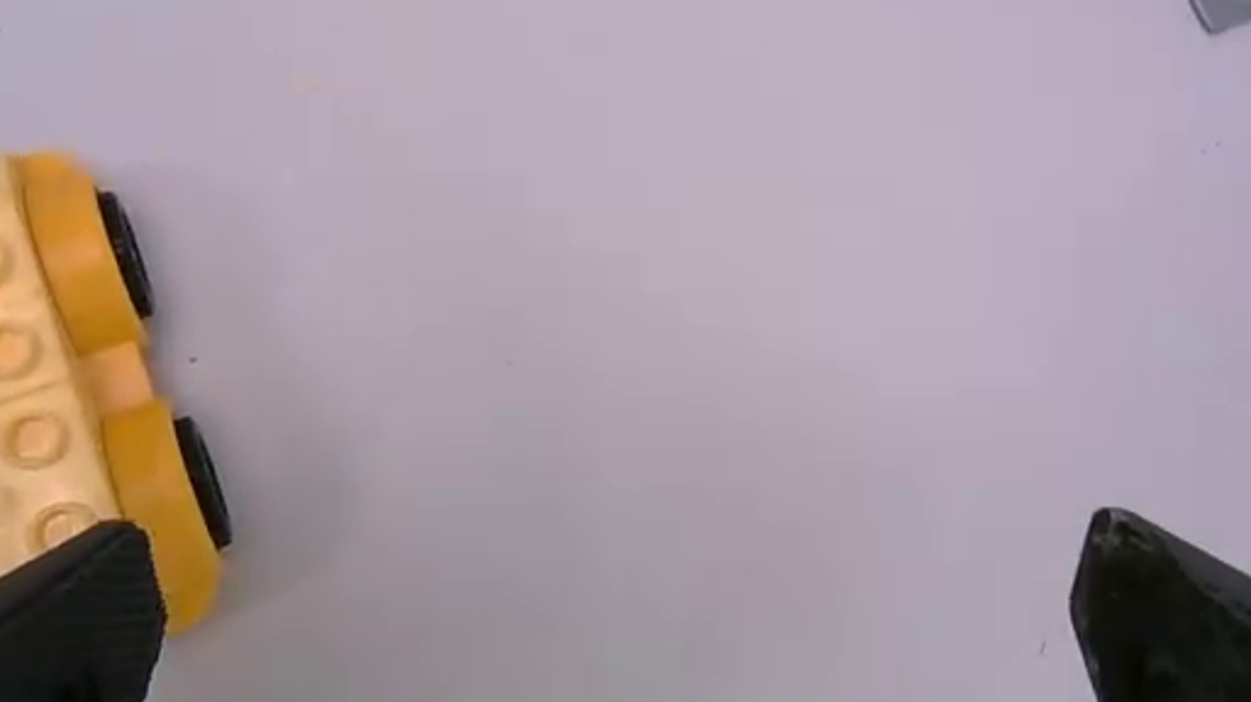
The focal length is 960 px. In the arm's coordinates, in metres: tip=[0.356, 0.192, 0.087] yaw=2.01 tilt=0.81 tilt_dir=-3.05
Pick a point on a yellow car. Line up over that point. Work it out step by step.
Yellow car: at (1, 422)
Spot straight below the gripper: (424, 539)
Gap right in the image ≈ -0.076 m
Gap up in the image ≈ 0.019 m
Image right, in the arm's axes = (cos(yaw), sin(yaw)) = (cos(2.01), sin(2.01)) = (-0.425, 0.905)
Image up, in the arm's axes = (-sin(yaw), cos(yaw)) = (-0.905, -0.425)
Move = gap right × image right + gap up × image up = -0.076 × (-0.425, 0.905) + 0.019 × (-0.905, -0.425) = (0.015, -0.077) m
Goal = tip + move = (0.356, 0.192) + (0.015, -0.077) = (0.371, 0.115) m
Distance to move = √(0.015² + (-0.077)²) = 0.078 m
Lined up already (within 0.02 m)? 0.078 ≥ 0.02, so no
